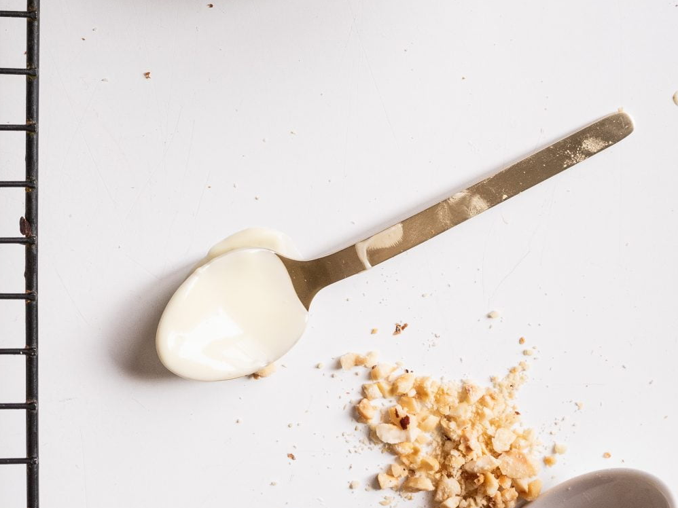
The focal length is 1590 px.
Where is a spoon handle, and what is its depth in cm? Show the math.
Location: (459, 204)
Edge pixels: (296, 288), (630, 121)
Apparent size = √((630 - 296)² + (288 - 121)²) = 373 px
True size ≈ 9.4 cm
Distance = focal length × true size / apparent size = 1590 × 9.4 / 373 = 40.1 cm
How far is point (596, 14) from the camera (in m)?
0.406
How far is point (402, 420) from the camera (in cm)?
40.2
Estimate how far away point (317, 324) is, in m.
0.405
